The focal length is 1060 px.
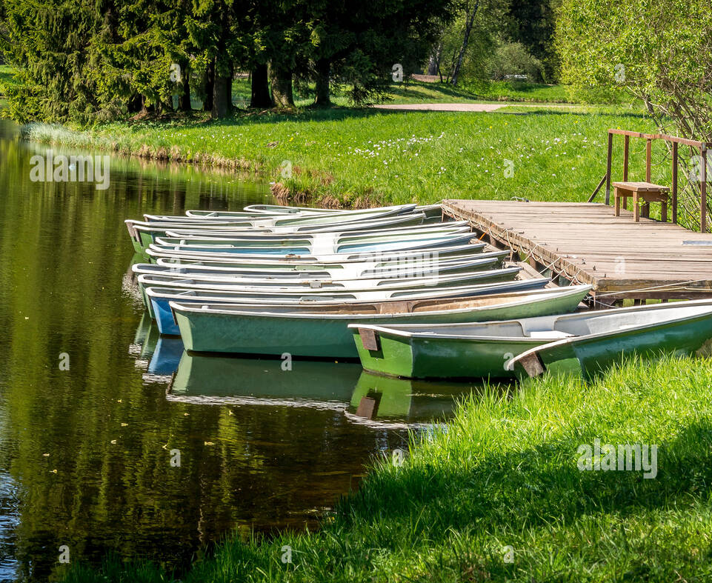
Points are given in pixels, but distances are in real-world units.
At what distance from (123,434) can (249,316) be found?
2.83 m

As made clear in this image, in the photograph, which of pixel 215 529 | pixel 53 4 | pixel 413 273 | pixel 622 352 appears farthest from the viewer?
pixel 53 4

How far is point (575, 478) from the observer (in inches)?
260

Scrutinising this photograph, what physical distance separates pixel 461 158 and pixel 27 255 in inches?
434

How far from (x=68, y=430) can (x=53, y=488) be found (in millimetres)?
1572

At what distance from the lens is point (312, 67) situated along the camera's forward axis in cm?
4341

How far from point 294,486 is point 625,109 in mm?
36570

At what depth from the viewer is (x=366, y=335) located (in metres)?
11.5

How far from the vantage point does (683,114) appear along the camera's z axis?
16518 mm

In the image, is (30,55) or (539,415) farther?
(30,55)

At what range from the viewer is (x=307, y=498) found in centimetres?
805

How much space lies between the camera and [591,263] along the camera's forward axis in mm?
12370

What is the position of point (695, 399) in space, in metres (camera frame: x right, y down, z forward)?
(2.61, 0.83, 8.03)

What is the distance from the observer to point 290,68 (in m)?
41.2

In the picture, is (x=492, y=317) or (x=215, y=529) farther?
(x=492, y=317)

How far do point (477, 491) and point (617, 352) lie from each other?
13.3ft

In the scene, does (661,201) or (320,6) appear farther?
(320,6)

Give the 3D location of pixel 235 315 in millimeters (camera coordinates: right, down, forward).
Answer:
(-1383, 274, 12244)

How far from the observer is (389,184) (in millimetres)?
24169

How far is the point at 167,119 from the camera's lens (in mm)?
43474

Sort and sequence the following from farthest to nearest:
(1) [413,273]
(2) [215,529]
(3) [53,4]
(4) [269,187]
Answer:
(3) [53,4] → (4) [269,187] → (1) [413,273] → (2) [215,529]

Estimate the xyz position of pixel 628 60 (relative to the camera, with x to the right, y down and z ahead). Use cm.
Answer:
(413, -350, 1587)

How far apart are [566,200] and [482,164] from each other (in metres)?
3.66
